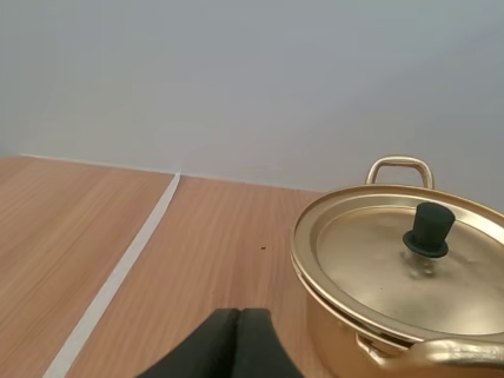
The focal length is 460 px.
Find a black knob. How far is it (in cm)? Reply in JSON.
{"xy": [432, 223], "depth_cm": 27.0}
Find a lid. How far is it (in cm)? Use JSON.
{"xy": [417, 264], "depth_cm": 26.9}
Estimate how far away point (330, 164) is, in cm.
48.9
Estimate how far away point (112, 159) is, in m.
0.510
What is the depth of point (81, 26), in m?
0.438
